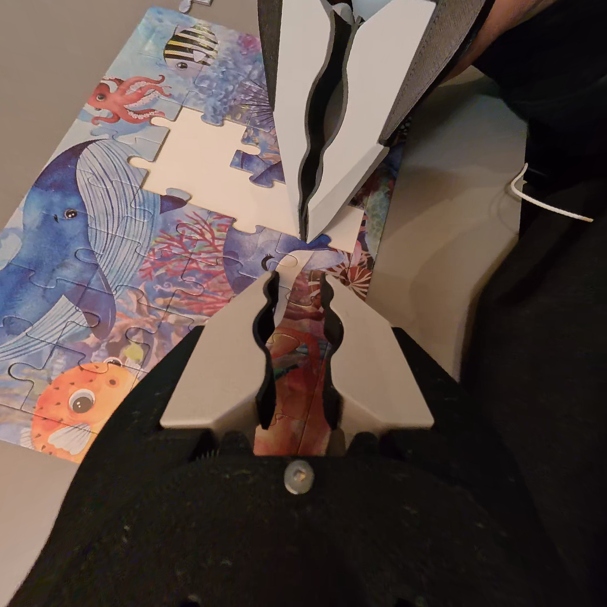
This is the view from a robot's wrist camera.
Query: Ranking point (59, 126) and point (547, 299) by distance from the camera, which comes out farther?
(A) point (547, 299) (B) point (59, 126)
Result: B
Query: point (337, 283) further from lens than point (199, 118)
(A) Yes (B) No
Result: B
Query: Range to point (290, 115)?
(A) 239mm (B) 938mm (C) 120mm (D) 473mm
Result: C
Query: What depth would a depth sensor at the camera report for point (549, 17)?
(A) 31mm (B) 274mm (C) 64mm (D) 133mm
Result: D
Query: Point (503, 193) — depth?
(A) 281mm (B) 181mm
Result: B
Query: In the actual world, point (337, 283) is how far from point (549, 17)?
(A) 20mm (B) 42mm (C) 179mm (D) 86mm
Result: C
